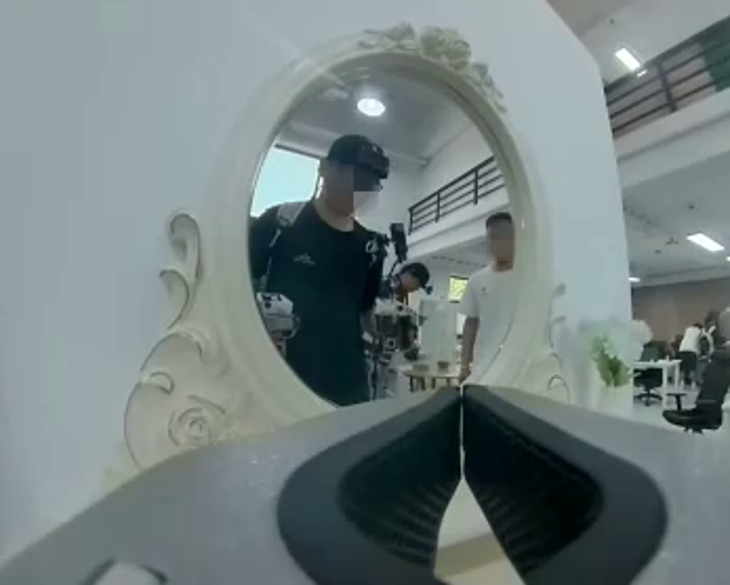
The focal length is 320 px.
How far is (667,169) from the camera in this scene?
1.723 metres

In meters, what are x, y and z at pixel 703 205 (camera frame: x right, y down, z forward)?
(4.025, -0.919, 2.312)

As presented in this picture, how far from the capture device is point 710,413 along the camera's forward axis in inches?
73.84

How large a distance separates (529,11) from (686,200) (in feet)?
12.135

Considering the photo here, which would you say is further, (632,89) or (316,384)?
(632,89)

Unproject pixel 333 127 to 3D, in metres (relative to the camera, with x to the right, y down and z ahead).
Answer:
(-0.058, -0.242, 0.446)

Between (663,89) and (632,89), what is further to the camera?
(632,89)

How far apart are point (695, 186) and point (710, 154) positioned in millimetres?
882

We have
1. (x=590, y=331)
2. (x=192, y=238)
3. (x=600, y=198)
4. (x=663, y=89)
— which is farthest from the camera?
(x=663, y=89)

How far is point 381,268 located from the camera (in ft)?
1.571

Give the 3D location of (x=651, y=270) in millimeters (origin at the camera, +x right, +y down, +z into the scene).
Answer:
(4822, -192, 4004)

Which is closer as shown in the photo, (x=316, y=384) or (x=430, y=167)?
(x=316, y=384)

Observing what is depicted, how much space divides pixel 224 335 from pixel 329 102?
0.348 m

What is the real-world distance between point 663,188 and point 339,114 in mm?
3483

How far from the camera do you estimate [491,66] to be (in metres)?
0.512

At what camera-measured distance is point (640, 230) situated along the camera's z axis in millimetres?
3322

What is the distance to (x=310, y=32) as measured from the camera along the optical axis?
1.321 ft

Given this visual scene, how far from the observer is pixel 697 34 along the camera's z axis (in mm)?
1269

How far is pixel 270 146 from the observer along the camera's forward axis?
0.395 meters

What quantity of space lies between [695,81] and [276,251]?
362.4 cm

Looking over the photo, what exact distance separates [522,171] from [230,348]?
543mm

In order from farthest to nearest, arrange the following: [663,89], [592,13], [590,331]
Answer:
1. [592,13]
2. [663,89]
3. [590,331]

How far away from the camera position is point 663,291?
4.190m
